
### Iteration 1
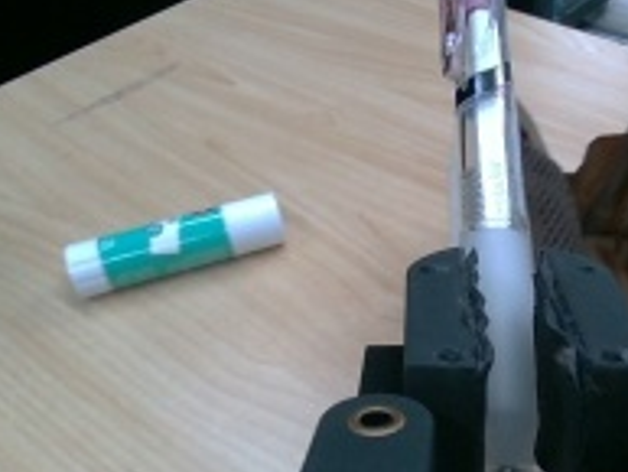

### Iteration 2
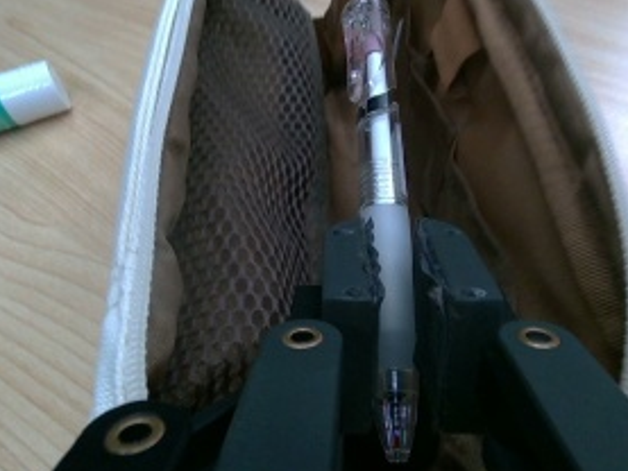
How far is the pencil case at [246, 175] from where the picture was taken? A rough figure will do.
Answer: 133 millimetres
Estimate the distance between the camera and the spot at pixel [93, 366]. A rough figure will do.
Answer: 189 millimetres
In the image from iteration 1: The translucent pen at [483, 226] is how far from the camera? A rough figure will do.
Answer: 112 millimetres
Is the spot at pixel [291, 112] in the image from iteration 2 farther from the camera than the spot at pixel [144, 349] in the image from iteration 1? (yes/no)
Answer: no
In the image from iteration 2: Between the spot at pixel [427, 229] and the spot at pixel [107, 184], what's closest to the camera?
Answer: the spot at pixel [427, 229]
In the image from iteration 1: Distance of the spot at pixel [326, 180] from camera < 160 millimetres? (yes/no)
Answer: no
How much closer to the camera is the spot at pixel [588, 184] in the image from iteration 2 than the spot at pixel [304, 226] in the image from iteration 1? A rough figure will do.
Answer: 271 millimetres
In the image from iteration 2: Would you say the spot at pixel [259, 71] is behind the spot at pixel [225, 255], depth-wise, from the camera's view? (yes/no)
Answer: yes
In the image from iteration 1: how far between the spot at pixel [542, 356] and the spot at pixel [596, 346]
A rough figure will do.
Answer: 15 millimetres
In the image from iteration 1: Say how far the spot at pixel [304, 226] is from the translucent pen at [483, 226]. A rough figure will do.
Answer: 258 millimetres
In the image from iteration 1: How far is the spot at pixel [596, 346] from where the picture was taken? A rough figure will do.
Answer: 75 millimetres
